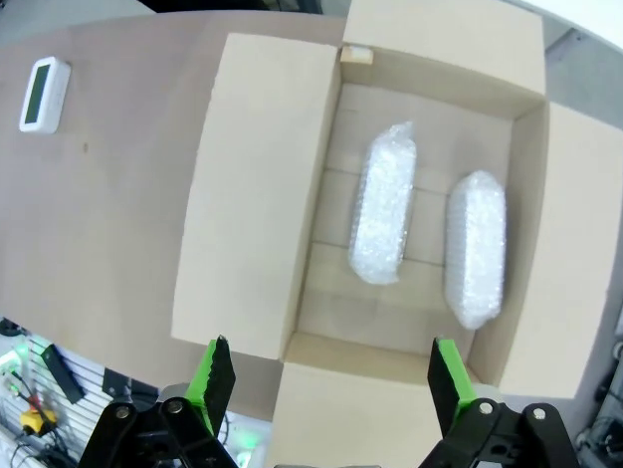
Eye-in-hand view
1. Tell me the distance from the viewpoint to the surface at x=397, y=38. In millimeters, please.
around 347 millimeters
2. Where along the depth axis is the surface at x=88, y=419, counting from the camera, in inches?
around 27.3 inches
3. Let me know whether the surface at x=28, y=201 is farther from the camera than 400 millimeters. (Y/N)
Y
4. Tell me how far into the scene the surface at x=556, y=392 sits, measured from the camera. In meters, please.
around 0.338 meters
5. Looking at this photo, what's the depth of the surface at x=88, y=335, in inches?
around 20.5 inches
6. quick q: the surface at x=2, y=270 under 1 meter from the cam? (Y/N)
Y
